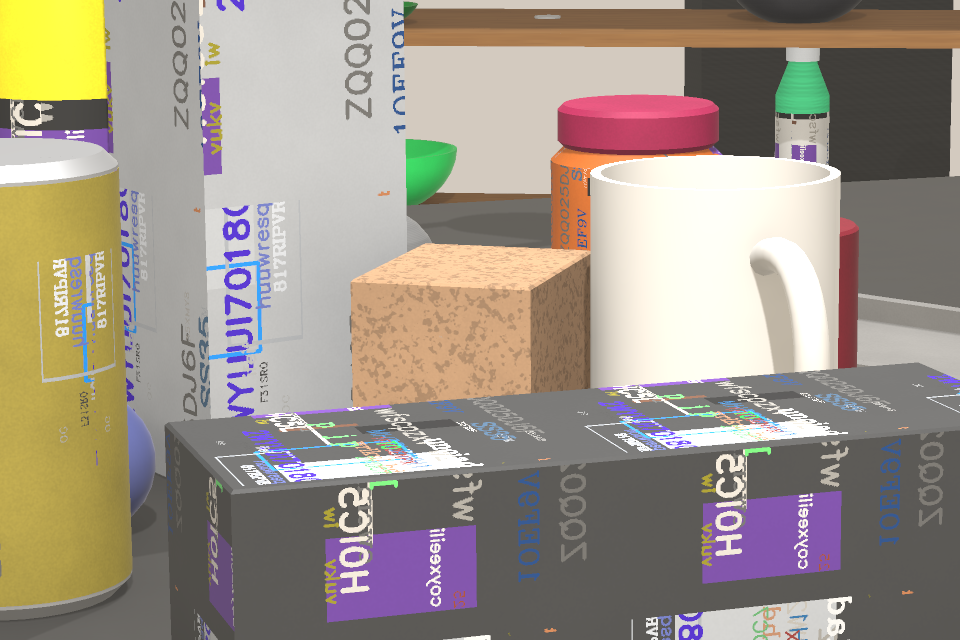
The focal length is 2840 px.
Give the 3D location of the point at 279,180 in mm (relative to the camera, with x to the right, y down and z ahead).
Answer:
(-62, -43, 875)

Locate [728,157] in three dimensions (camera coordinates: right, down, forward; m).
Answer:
(0.077, -0.050, 0.879)

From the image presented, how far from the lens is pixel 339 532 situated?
0.62 meters

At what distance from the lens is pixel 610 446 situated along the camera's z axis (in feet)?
2.12

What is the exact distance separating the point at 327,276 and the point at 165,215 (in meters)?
0.05

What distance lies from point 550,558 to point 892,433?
3.42 inches

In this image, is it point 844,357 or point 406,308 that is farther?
point 844,357

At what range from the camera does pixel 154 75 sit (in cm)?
88.1

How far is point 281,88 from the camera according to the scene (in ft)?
2.85

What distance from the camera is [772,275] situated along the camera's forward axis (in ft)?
2.68

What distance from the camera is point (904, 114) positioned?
3.59 m

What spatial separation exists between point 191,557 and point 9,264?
0.12 meters

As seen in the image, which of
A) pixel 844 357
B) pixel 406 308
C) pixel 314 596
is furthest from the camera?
pixel 844 357

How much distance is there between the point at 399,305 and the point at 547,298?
44mm

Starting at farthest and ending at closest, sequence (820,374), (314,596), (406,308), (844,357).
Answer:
(844,357)
(406,308)
(820,374)
(314,596)

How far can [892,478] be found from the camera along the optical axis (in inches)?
25.92

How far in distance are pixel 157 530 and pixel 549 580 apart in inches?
9.34

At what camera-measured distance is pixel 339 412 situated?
2.240ft

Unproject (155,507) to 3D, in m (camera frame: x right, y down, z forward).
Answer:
(-0.100, 0.058, 0.872)

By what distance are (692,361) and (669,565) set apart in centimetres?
18.2

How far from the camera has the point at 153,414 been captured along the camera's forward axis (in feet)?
2.98

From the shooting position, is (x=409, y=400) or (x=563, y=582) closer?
(x=563, y=582)

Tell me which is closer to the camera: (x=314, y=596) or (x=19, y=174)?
(x=314, y=596)
